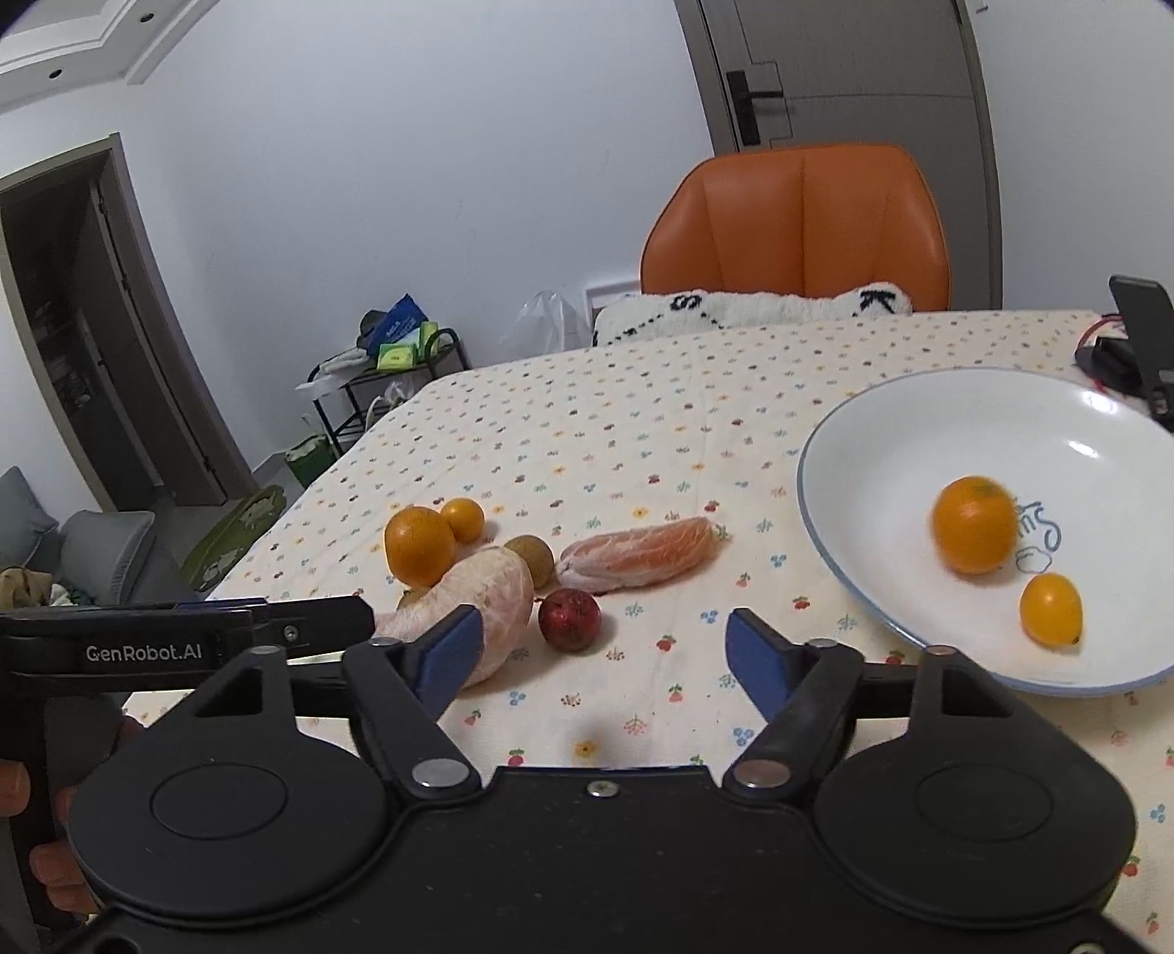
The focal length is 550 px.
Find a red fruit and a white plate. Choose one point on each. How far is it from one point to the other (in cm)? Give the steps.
Red fruit: at (569, 614), depth ~ 21.1 cm
White plate: at (1045, 422), depth ~ 21.6 cm
Offset in the image plane ~ 25.8 cm
Depth offset = 21.6 - 21.1 = 0.5 cm
Total distance = sqrt(offset in the image plane**2 + depth offset**2) = sqrt(25.8**2 + 0.5**2) = 25.8 cm
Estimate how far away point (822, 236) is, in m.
0.684
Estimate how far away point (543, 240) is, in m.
1.652
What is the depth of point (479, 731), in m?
0.191
